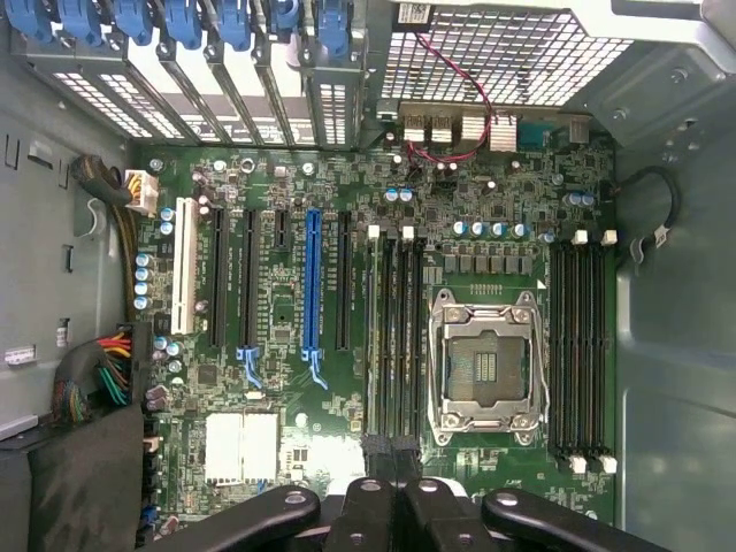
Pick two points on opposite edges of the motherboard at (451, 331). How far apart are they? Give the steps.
Actual size ≈ 30.6 cm
Edges: (155, 333), (613, 330)
Size in the image = √((613 - 155)² + (333 - 330)²) = 458 px
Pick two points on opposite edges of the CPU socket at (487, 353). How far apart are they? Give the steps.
Actual size ≈ 8.4 cm
Edges: (487, 305), (487, 431)
Size in the image = 431 - 305 = 126 px
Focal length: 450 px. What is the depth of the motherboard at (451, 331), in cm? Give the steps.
Depth = focal length × actual size / size in the image = 450 × 30.6 / 458 = 30.1 cm
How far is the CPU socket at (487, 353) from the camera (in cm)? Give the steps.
Depth = focal length × actual size / size in the image = 450 × 8.4 / 126 = 30.0 cm
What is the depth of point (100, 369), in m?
0.251
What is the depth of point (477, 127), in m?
0.283
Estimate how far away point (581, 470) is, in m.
0.286
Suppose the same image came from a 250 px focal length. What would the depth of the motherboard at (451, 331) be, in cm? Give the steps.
Depth = focal length × actual size / size in the image = 250 × 30.6 / 458 = 16.7 cm
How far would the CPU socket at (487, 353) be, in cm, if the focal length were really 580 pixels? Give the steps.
Depth = focal length × actual size / size in the image = 580 × 8.4 / 126 = 38.7 cm
